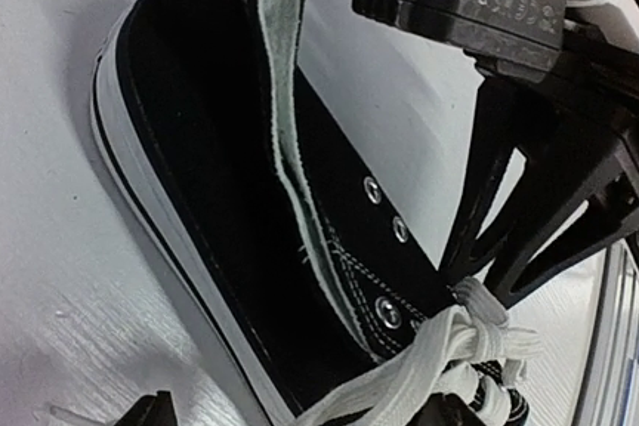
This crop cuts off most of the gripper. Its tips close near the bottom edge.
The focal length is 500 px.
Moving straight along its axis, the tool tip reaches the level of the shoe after 3.5 cm.
